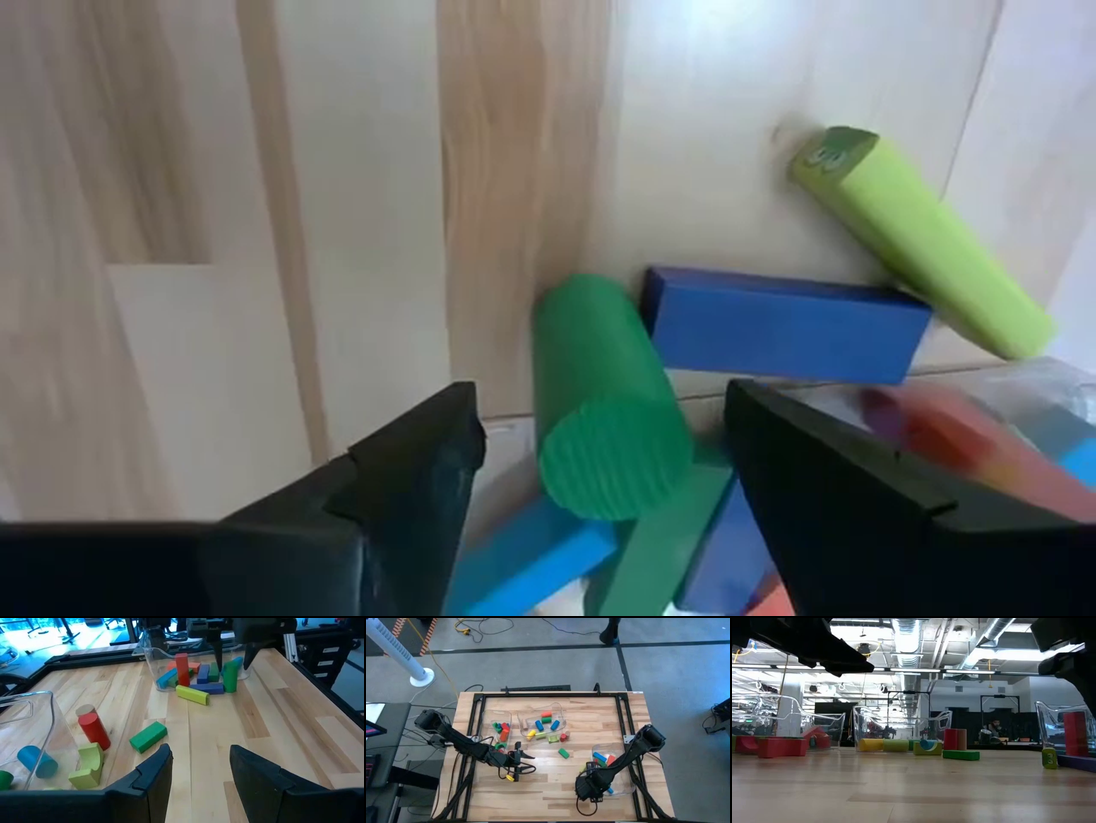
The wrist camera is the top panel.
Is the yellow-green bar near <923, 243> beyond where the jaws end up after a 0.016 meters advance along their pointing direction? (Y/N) Y.
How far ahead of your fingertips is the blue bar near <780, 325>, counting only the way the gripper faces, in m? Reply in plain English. The forward offset of the blue bar near <780, 325> from the gripper's fingertips along the gripper's axis is 0.037 meters.
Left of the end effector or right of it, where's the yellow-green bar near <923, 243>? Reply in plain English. Measured against the claw, the yellow-green bar near <923, 243> lies right.
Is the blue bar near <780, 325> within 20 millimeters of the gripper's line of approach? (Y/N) N.
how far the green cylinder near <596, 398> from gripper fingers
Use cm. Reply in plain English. Right now, the green cylinder near <596, 398> is 1.2 centimeters from the gripper tips.
